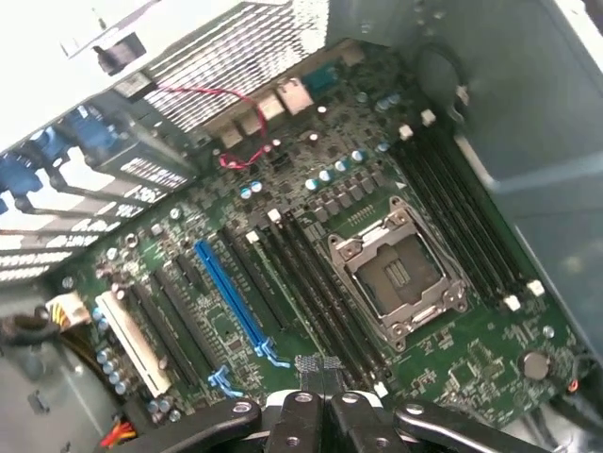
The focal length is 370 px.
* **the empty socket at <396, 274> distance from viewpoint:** 11.3 inches
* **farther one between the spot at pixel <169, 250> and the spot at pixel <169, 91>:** The spot at pixel <169, 250>
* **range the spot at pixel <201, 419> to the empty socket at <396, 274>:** 8.6 inches
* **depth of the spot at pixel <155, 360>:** 11.2 inches
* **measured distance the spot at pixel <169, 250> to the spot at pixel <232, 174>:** 3.1 inches
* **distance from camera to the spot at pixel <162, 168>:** 9.0 inches
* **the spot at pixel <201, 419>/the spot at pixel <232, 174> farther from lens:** The spot at pixel <232, 174>
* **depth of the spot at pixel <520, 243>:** 11.1 inches
